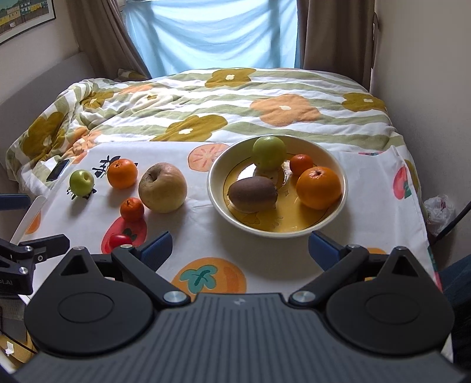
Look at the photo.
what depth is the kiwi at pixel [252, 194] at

28.1 cm

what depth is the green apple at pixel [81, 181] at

33.4 cm

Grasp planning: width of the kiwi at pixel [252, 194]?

6.3 cm

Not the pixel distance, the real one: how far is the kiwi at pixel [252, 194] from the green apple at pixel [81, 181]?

31.7 cm

